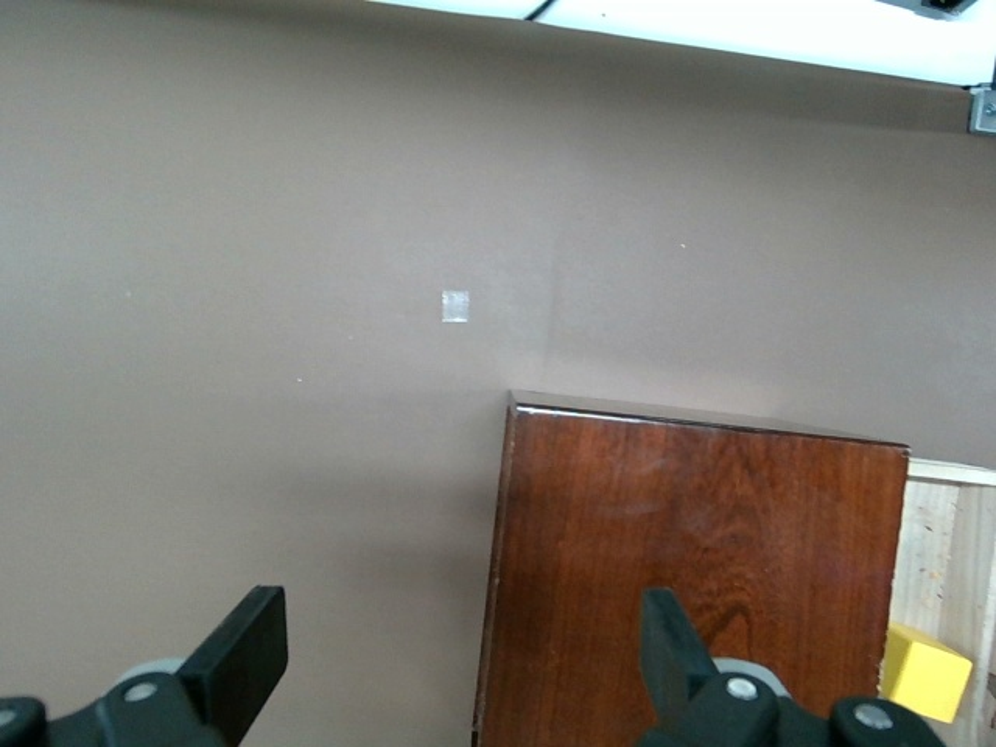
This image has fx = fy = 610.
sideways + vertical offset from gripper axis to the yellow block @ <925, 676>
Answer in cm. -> right: 31.4 cm, then down: 17.3 cm
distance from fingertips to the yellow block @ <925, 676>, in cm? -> 43.8 cm
